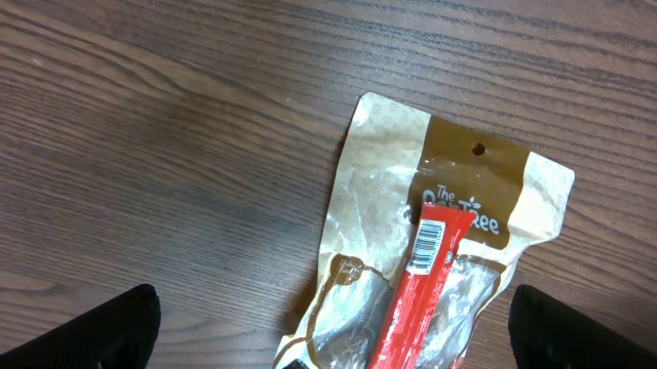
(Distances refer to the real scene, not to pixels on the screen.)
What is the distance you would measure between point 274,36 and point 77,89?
113mm

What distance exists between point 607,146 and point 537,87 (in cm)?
6.7

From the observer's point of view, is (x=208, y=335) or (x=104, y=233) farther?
(x=208, y=335)

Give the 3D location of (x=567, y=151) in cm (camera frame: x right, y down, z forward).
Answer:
(15.4, -2.3, 21.5)

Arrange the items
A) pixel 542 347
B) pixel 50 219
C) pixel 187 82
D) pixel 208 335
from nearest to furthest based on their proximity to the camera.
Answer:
pixel 542 347
pixel 187 82
pixel 50 219
pixel 208 335

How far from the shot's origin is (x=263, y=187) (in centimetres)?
20.8

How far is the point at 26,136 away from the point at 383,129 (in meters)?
0.206

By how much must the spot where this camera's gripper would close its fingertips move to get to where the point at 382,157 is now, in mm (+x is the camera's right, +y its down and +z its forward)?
(32, -51, 104)

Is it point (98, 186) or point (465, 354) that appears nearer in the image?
point (98, 186)

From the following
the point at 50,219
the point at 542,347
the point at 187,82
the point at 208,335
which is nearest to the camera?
the point at 542,347

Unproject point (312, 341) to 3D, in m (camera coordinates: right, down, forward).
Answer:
(-0.012, 0.107, 0.226)

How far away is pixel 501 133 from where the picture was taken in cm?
20.8

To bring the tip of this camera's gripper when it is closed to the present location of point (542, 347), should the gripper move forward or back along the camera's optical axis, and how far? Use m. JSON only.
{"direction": "back", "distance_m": 0.023}

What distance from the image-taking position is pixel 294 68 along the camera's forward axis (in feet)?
0.614

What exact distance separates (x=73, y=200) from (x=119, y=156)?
43mm

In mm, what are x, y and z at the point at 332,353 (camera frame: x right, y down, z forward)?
(1, 115, 229)

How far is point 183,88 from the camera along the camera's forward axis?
186 mm

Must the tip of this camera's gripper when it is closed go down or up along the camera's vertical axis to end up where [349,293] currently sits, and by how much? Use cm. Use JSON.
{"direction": "down", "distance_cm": 3.8}

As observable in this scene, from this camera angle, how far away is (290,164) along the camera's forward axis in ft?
0.672

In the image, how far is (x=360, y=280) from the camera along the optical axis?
21.8cm

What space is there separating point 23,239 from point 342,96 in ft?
0.718

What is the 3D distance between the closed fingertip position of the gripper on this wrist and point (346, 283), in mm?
127

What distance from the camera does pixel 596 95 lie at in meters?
0.205

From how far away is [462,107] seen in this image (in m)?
0.201

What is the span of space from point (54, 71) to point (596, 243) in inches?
14.34

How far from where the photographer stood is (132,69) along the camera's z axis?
0.594 feet

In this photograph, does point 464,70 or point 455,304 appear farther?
point 455,304
